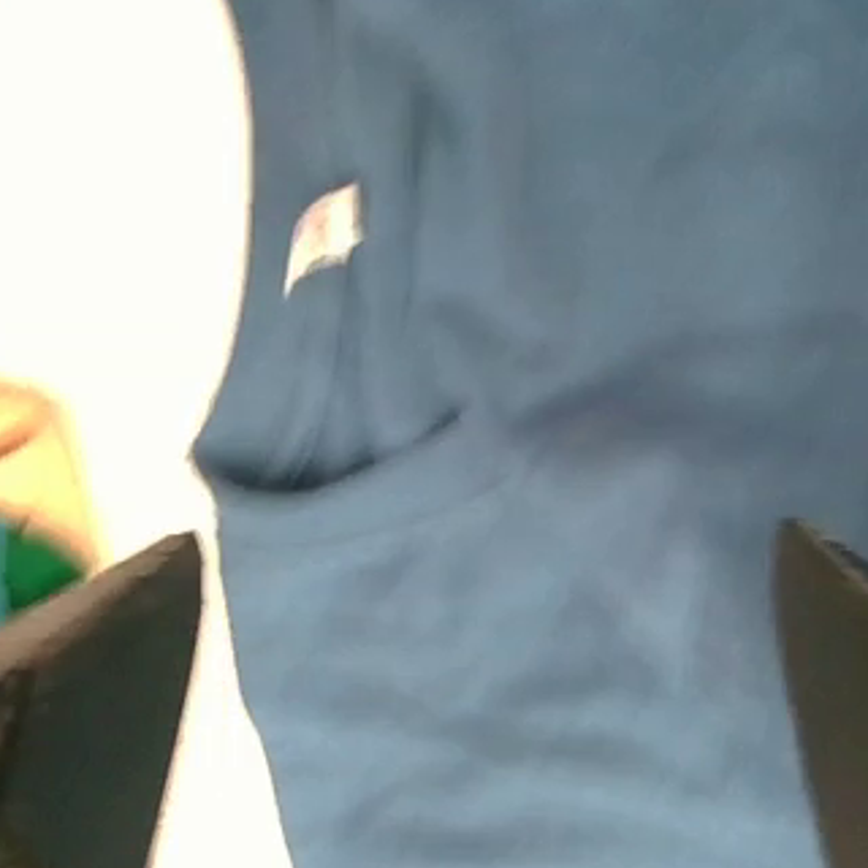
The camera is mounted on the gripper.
From the end effector fingertips to the blue cloth @ 847,147 it is 113 mm.
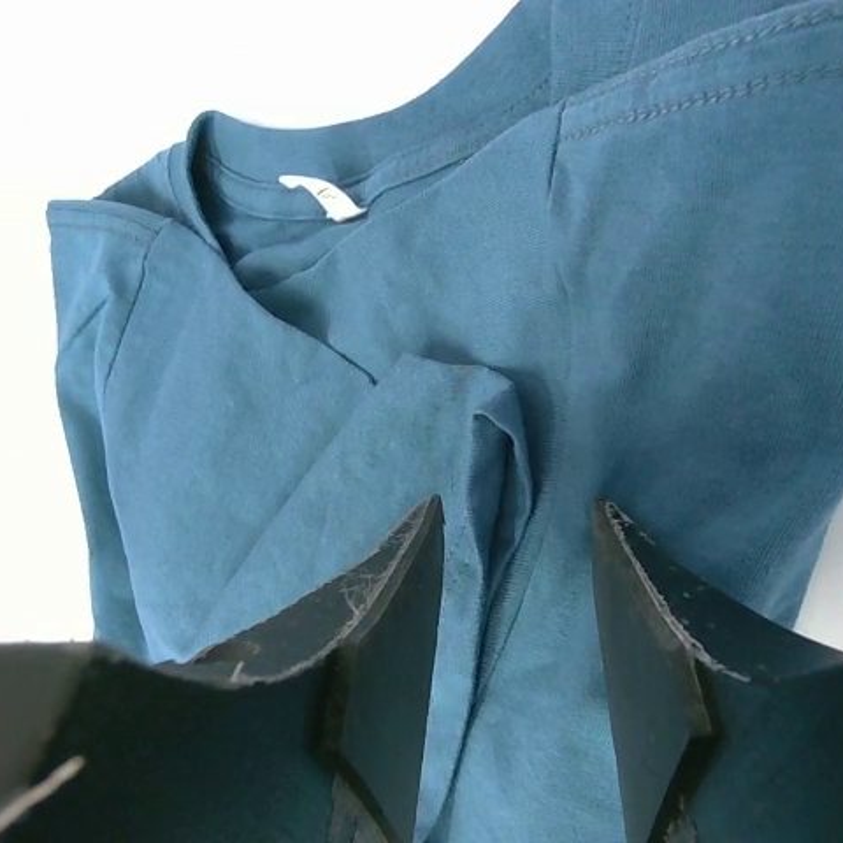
From the end effector fingertips to the cloth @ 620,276 it is 56 mm.
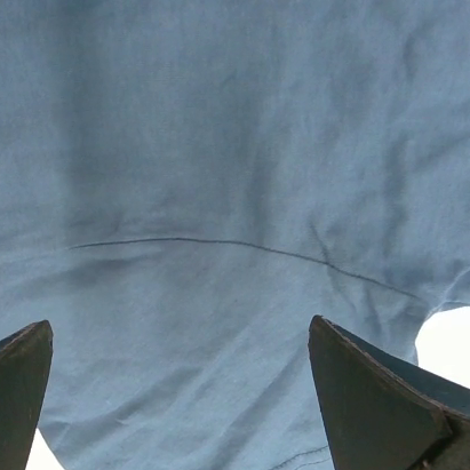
From the end effector fingertips to the blue cloth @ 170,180 it is 64 mm.
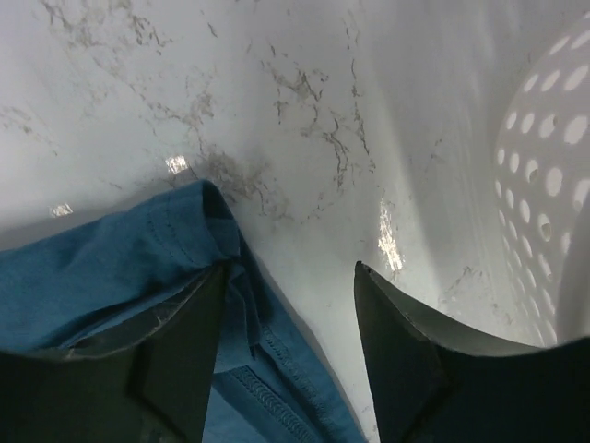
From the end effector fingertips to the blue cloth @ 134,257 it is 60 mm.
